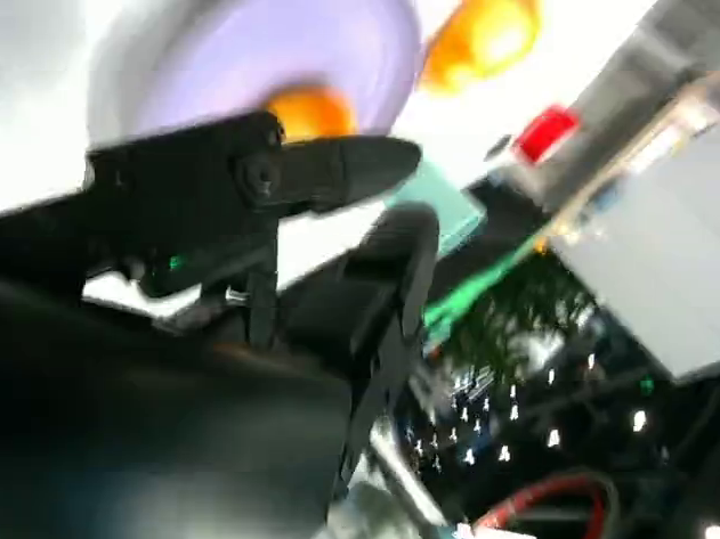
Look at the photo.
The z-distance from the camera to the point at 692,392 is 400cm.
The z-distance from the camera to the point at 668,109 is 143cm.
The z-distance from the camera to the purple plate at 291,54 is 24cm.
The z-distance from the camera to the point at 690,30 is 158cm.
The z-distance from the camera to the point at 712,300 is 204cm.
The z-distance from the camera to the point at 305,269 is 55cm.
